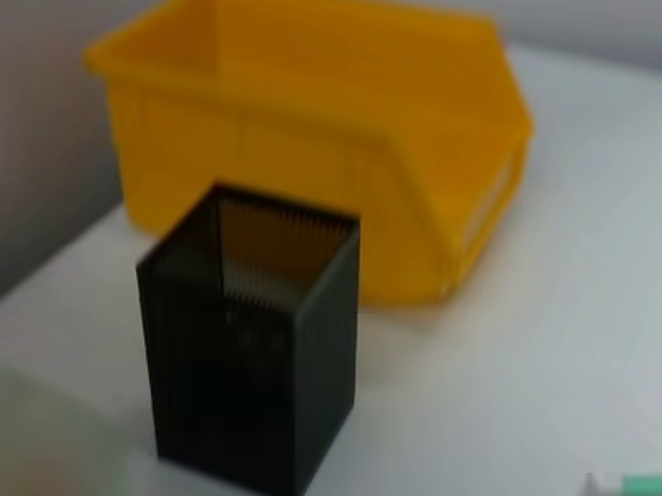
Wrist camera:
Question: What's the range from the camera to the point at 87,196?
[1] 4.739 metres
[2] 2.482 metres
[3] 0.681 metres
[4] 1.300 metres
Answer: 3

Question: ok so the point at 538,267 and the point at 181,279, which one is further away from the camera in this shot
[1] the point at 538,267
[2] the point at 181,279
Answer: 1

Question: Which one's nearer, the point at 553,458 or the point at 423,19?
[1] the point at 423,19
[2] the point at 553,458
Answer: 2

